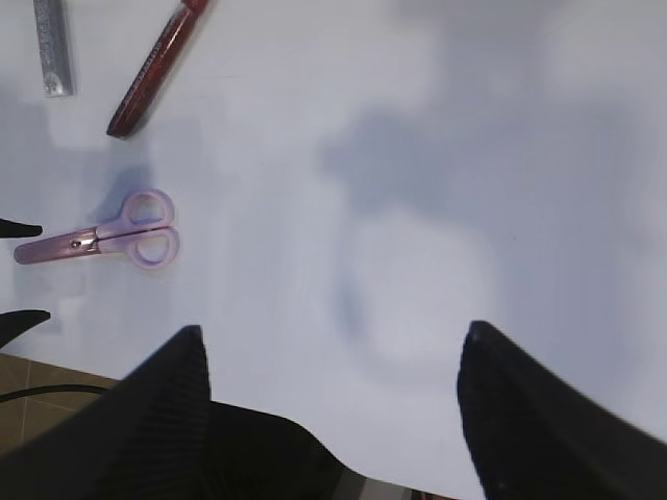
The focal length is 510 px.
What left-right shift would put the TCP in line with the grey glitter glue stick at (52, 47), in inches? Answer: 7.2 inches to the left, approximately.
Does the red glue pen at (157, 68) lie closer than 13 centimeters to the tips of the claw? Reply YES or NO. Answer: NO
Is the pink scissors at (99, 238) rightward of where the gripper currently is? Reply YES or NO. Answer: NO
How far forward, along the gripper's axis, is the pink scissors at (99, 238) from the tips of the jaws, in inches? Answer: 8.7 inches along the approach axis.
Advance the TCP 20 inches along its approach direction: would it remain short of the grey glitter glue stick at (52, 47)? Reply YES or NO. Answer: NO
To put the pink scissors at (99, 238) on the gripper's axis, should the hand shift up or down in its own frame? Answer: Move down.
